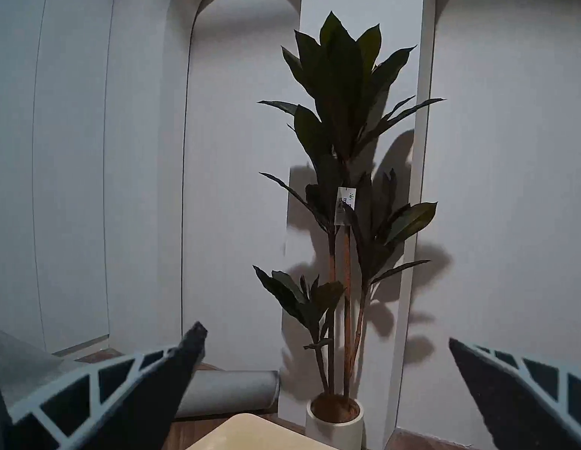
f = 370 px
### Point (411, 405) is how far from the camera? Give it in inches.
57.2 in.

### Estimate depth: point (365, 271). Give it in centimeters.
124.1 cm.

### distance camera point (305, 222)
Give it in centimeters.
145.5 cm.

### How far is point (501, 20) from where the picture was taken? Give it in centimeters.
120.6 cm.

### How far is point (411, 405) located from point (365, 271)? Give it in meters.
0.700 m.

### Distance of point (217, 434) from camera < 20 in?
Yes.

